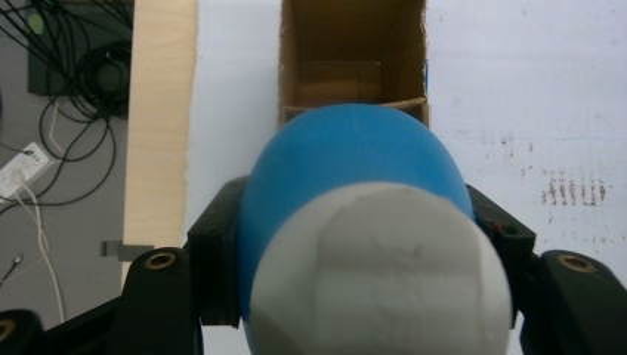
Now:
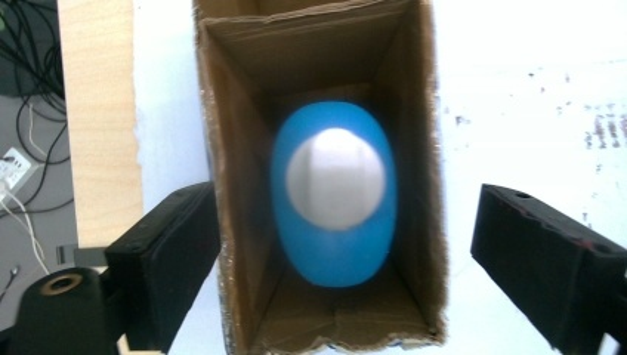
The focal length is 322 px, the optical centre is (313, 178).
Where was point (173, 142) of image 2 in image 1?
[217, 166]
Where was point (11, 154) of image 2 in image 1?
[30, 148]
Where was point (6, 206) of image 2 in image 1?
[18, 196]
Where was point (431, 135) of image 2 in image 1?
moved
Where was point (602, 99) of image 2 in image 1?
[556, 167]
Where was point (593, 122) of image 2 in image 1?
[548, 183]
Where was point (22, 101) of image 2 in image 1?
[49, 100]
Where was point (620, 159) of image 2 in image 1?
[566, 214]
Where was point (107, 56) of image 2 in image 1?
[167, 90]
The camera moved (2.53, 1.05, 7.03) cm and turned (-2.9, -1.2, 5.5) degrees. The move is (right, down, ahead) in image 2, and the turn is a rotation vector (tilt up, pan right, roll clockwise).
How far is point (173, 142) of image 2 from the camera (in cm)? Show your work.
In image 1: (217, 166)
Lens distortion: small
With the camera's turn undone = (217, 166) rotated by (2.9, 1.2, -5.5) degrees = (223, 159)
Shift in x = 223 - 173 = 50 px
Pixels from centre = 223 - 313 = -90 px
Depth = (focal length * move right - pixels from centre * move ahead) / shift = (322 * 2.53 - (-90) * 7.03) / 50 = (814.66 - (-632.7)) / 50 = 1447.36 / 50 = 28.9 cm
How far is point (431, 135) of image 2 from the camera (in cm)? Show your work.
In image 1: it moved, so can't triangulate
Depth: about 12.9 cm
